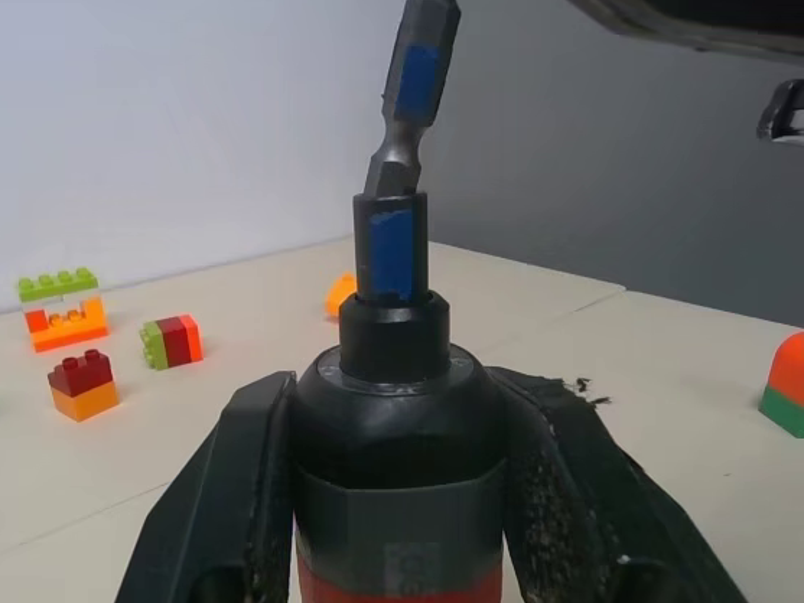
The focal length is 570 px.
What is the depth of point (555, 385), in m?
0.082
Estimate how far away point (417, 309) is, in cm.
8.0
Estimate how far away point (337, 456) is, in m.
0.079
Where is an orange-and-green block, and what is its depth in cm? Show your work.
Position in the image: (171, 338)
Edges: (144, 348), (199, 337)
Size in pixels = sqrt((199 - 144)**2 + (348 - 337)**2) = 56 px
Actual size ~ 4.2 cm
Depth = focal length * actual size / size in pixels = 570 * 4.2 / 56 = 42.8 cm
